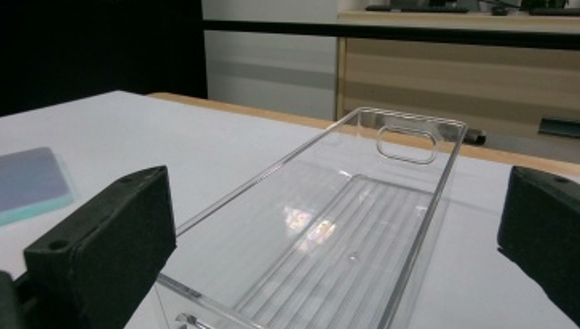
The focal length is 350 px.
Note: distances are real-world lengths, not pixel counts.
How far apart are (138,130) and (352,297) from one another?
1.321 feet

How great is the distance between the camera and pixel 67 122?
534 millimetres

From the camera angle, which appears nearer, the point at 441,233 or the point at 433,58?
the point at 441,233

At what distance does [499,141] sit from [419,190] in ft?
4.108

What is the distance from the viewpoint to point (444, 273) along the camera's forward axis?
22.8cm

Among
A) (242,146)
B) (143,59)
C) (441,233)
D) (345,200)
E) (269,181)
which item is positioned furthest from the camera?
(143,59)

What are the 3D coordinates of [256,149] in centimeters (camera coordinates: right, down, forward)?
(-4.1, -1.9, 42.9)

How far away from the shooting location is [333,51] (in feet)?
4.928

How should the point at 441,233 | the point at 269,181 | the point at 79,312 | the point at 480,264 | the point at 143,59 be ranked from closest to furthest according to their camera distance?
the point at 79,312 → the point at 269,181 → the point at 480,264 → the point at 441,233 → the point at 143,59

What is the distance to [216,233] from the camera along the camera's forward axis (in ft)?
0.590

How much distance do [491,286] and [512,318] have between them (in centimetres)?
2.5

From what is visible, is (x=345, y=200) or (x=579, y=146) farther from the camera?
(x=579, y=146)

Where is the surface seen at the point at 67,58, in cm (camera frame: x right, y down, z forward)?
(-86.2, -41.3, 136.6)

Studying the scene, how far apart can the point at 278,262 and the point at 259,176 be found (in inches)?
2.79

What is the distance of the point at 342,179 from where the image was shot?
0.329 metres

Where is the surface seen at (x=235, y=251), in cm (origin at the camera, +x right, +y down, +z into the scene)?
(-3.0, 4.9, 19.8)

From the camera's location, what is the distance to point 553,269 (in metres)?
0.075

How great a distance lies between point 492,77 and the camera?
1.243m

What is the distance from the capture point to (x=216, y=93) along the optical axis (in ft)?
6.355

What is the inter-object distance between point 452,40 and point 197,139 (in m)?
0.869

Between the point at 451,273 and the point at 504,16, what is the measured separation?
129.6cm

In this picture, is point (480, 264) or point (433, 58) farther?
point (433, 58)

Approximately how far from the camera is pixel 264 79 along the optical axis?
173.3 cm
